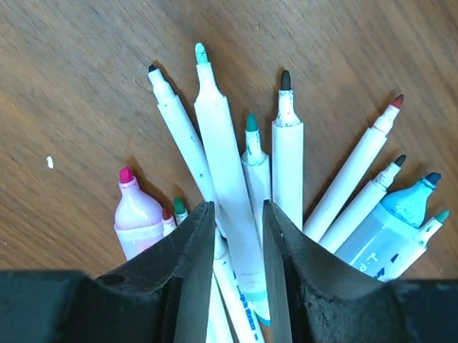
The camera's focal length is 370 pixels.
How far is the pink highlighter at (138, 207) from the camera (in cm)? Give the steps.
True size ≈ 2.0 cm
Edge pixels: (113, 218), (156, 201)
Apparent size = √((156 - 113)² + (218 - 201)²) = 46 px
Depth = focal length · true size / apparent size = 370 · 2.0 / 46 = 16.1 cm
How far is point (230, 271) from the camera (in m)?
0.17
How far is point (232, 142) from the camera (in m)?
0.15
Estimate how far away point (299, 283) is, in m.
0.07
